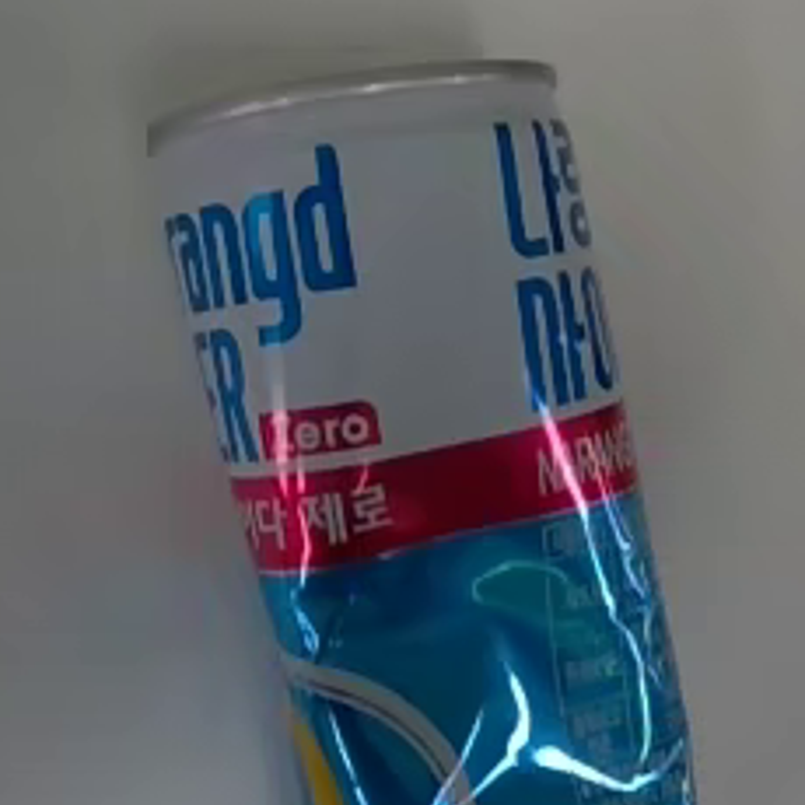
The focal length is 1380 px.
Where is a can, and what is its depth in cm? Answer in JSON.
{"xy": [432, 631], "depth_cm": 15.9}
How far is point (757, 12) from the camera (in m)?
0.217
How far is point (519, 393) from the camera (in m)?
0.159
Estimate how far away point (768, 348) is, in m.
0.222
